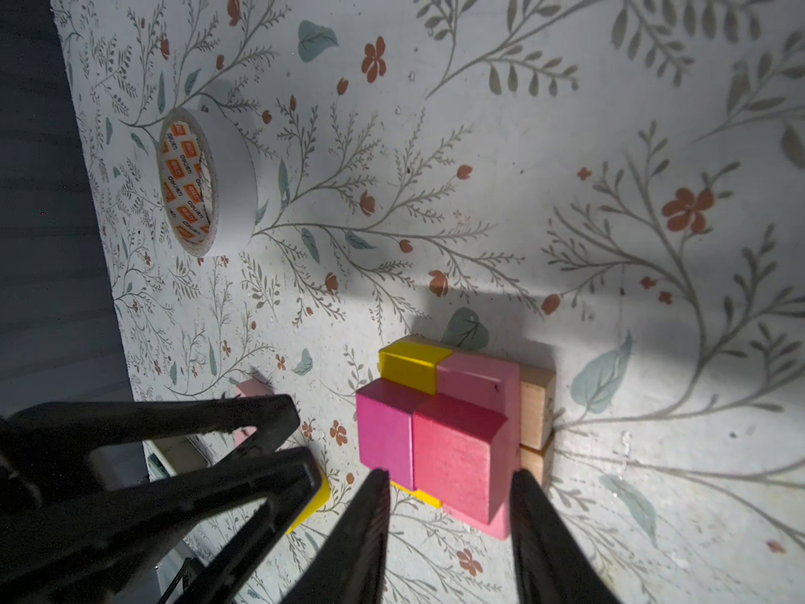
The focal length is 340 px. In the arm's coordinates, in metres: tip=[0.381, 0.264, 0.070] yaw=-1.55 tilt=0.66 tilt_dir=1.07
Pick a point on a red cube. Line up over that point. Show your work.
Red cube: pixel (461, 454)
Spot straight below the gripper: (473, 459)
Gap right in the picture: about -0.005 m
Gap up in the picture: about 0.000 m
Picture right, in the arm's axes = (cos(yaw), sin(yaw)) = (cos(-1.55), sin(-1.55)) = (0.021, -1.000)
Picture up, in the arm's axes = (-sin(yaw), cos(yaw)) = (1.000, 0.021)
Move = gap right * picture right + gap up * picture up = -0.005 * (0.021, -1.000) + 0.000 * (1.000, 0.021) = (0.000, 0.005) m
Goal = tip + move = (0.381, 0.264) + (0.000, 0.005) = (0.381, 0.269) m
Distance to move = sqrt(0.000^2 + 0.005^2) = 0.005 m
Lined up before moving (within 0.02 m)? 0.005 < 0.02, so yes
